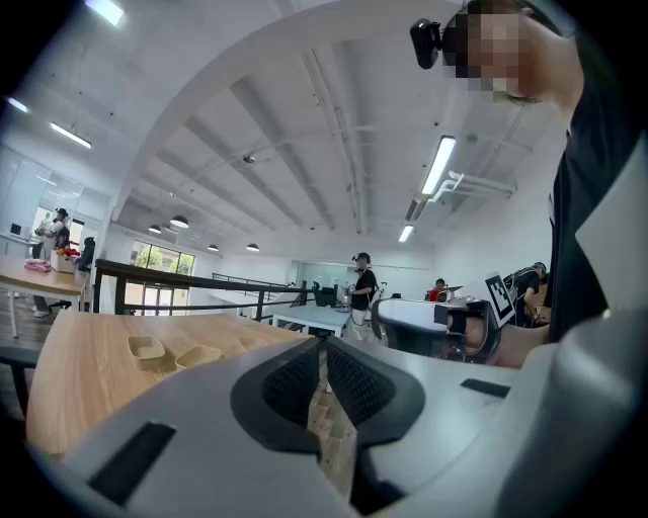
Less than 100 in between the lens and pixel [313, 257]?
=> No.
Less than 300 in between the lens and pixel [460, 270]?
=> Yes.
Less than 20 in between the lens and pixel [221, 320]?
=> No.
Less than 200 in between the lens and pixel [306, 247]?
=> No.
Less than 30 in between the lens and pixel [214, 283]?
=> No.
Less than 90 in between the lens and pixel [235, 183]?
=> No.
